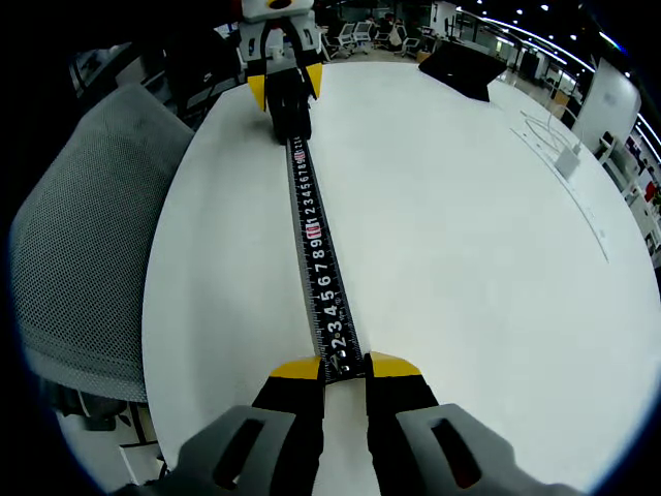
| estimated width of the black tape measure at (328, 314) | 0.025 m |
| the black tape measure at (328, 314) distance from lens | 0.128 m |
